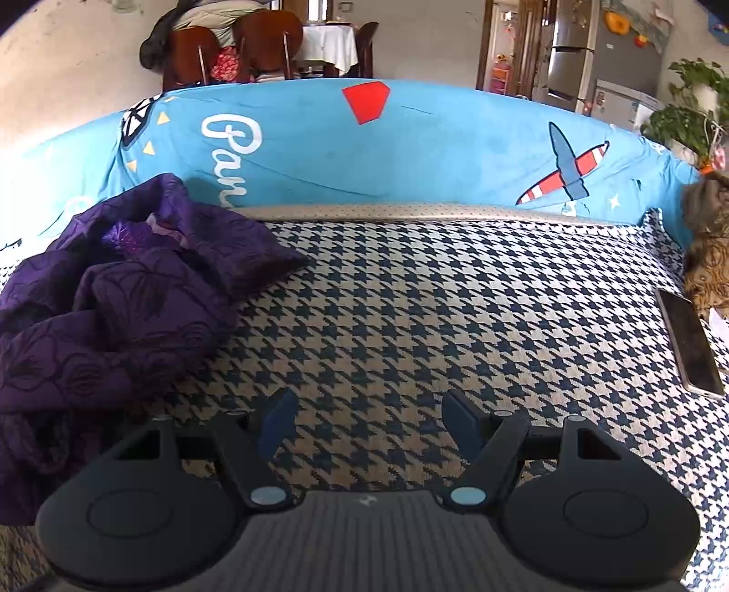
### Which of the surface at x=215, y=523 and the surface at x=200, y=135 is at the front, depth-wise? Return JSON.
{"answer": "surface at x=215, y=523"}

### is the surface at x=628, y=404 closer than 340 millimetres to the camera
Return JSON.
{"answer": true}

### What is the depth value of the surface at x=602, y=104? [millimetres] Return JSON.
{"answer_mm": 1308}

### Is the surface at x=465, y=83 more remote from the camera than the surface at x=319, y=467? Return JSON.
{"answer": true}

### Camera distance of the surface at x=428, y=138? [millimetres] Return JSON.
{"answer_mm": 392}

### Estimate the real-world distance between the surface at x=465, y=83 and the surface at x=628, y=404. [millimetres] Return JSON.
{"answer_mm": 4148}

